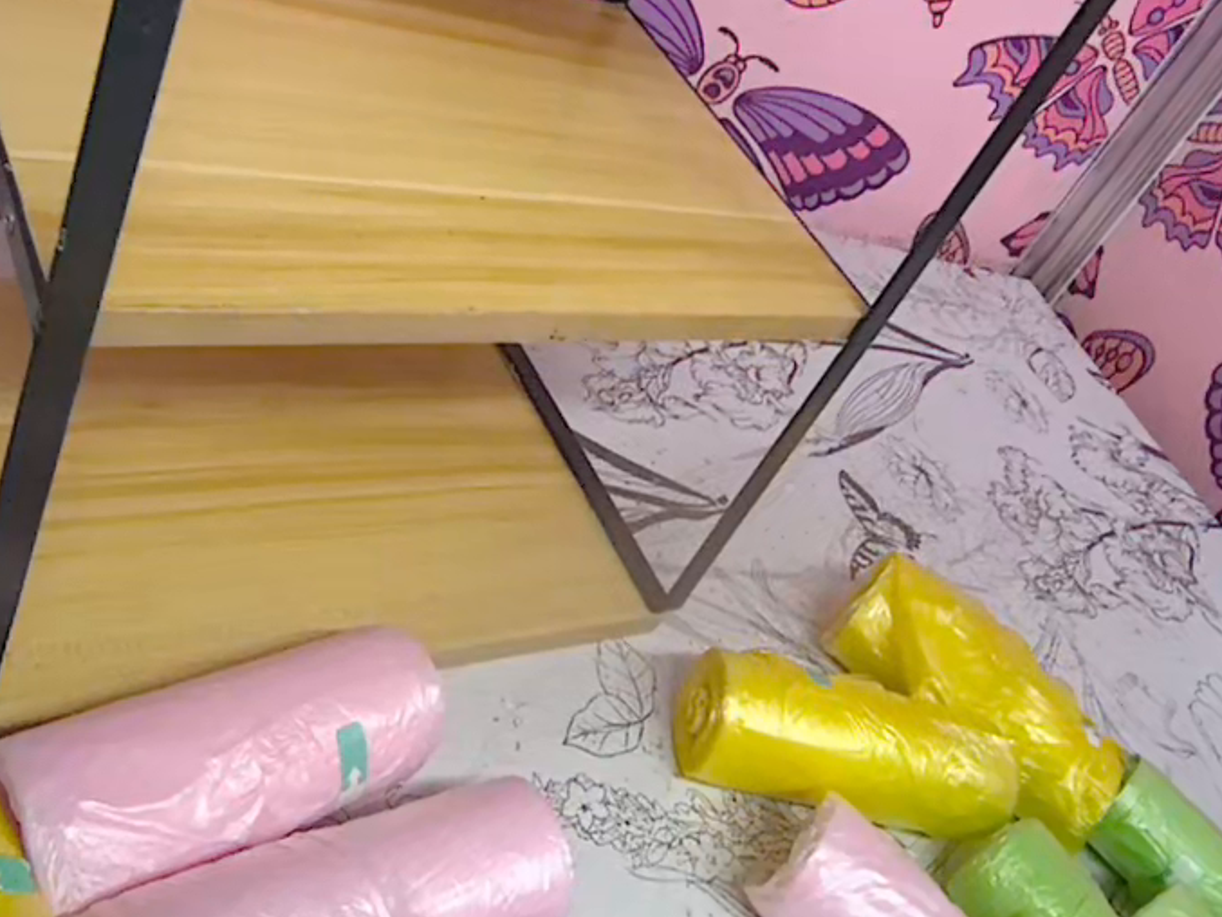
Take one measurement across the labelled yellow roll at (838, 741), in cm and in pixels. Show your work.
Physical span ≈ 15.0 cm
Opposite edges: (678, 705), (1021, 784)
Span in pixels = √((1021 − 678)² + (784 − 705)²) = 352 px
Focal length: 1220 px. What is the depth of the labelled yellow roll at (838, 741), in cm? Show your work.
Depth = focal length × physical span ÷ span in pixels = 1220 × 15.0 ÷ 352 = 52.0 cm
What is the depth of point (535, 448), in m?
0.580
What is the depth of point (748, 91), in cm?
86.6
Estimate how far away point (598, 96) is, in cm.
47.4
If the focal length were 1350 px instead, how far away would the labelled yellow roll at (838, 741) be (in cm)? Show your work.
Depth = focal length × physical span ÷ span in pixels = 1350 × 15.0 ÷ 352 = 57.5 cm
